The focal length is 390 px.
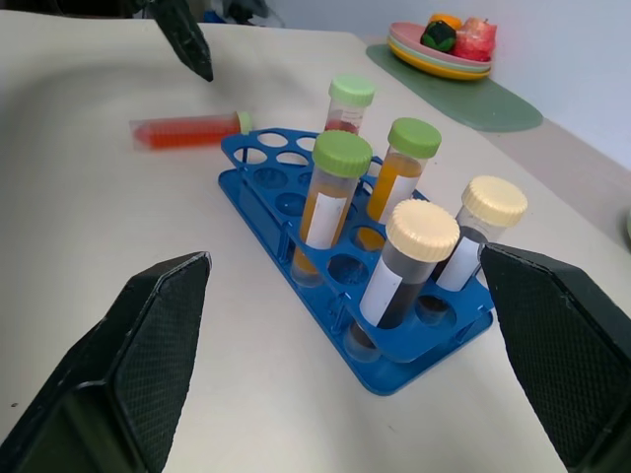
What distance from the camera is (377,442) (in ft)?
0.73

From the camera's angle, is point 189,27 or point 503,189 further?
point 189,27

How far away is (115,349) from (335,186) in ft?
0.60

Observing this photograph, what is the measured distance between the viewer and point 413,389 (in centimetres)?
25.0

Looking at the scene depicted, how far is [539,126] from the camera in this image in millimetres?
619

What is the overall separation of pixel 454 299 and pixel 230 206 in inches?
7.83

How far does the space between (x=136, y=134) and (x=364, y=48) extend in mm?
513

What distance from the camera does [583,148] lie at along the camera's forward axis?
0.59 metres

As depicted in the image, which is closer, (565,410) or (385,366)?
(565,410)

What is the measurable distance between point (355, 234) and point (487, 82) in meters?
0.59

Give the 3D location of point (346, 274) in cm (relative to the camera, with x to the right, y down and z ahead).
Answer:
(2.4, 2.5, 26.2)

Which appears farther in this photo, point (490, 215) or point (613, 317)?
point (490, 215)

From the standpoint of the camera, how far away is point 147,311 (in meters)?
0.07

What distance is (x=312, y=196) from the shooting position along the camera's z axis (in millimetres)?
245

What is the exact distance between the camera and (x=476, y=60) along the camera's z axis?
67.3 centimetres

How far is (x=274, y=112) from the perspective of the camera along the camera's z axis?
1.558 feet

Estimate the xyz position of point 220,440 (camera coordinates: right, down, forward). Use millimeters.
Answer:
(-49, 110, 207)

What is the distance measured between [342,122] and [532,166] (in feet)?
1.12

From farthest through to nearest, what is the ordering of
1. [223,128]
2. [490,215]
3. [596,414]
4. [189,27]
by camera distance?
[223,128] → [189,27] → [490,215] → [596,414]

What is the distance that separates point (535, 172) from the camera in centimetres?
49.9

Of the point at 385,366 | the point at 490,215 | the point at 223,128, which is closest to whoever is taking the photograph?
the point at 490,215

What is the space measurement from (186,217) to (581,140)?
0.62 m

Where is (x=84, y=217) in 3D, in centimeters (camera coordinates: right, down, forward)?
(-17.7, -1.5, 30.0)
